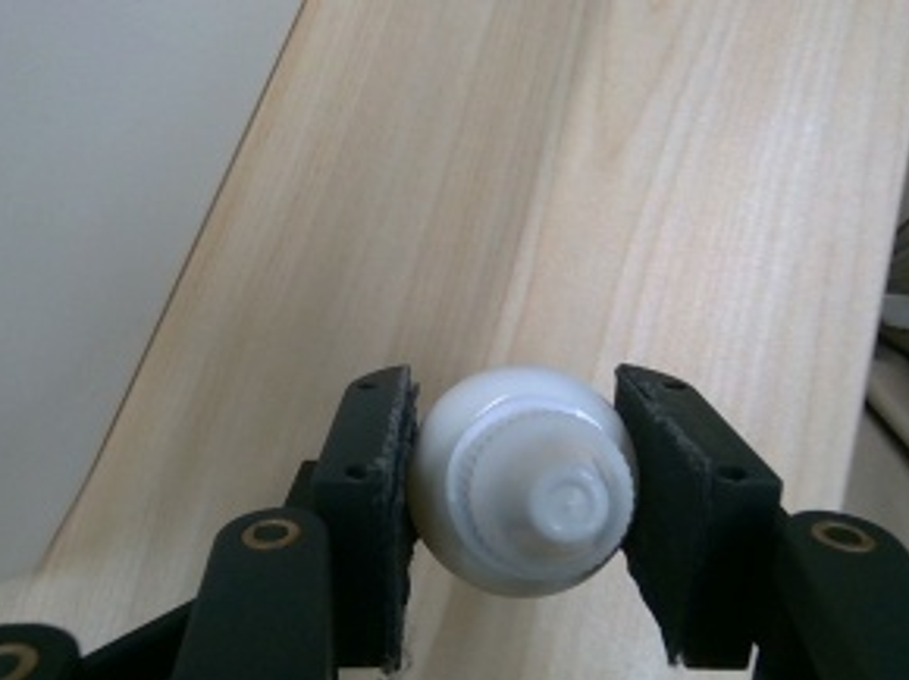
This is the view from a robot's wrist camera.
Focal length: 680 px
**The small white bottle at 521,502 — how wide is it in reality?
[A] 0.029 m
[B] 0.057 m
[C] 0.113 m
[D] 0.224 m**
[A] 0.029 m

